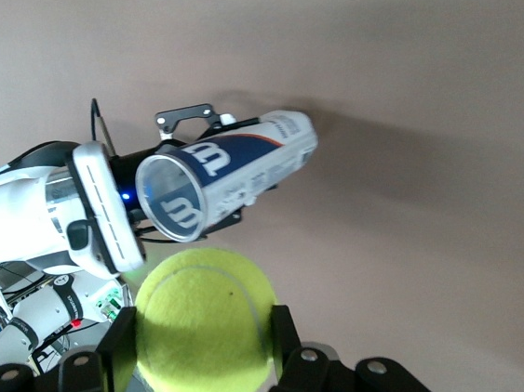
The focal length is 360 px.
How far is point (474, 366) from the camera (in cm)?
43.1
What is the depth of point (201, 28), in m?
0.47
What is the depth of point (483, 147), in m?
0.33
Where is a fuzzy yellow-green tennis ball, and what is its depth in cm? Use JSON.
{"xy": [204, 304], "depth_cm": 13.9}
